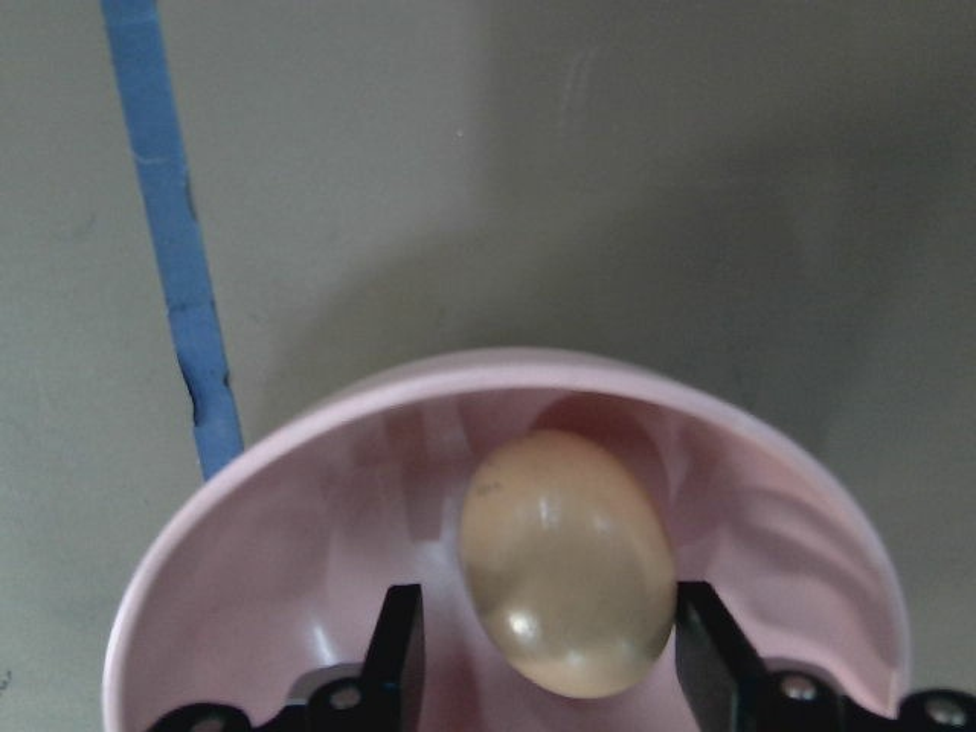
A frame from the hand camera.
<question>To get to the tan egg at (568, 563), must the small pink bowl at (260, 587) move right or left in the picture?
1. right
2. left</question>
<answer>1. right</answer>
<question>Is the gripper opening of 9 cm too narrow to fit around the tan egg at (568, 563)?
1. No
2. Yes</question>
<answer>1. No</answer>
